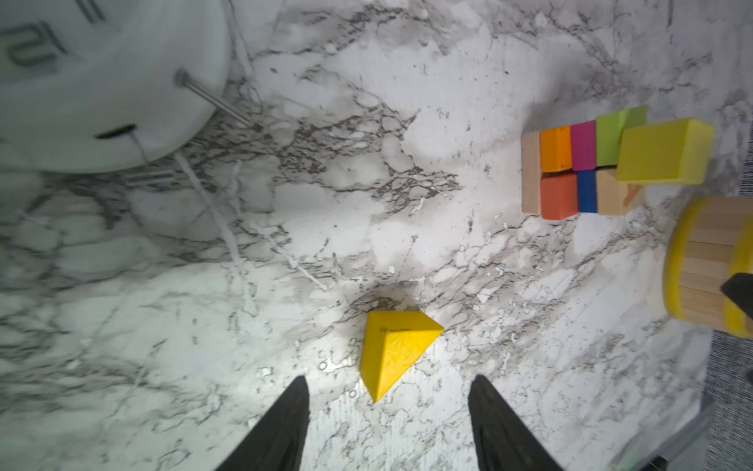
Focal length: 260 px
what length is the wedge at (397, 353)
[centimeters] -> It's 5.1 cm long.
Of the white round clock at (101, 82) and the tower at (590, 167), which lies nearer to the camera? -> The white round clock sits closer.
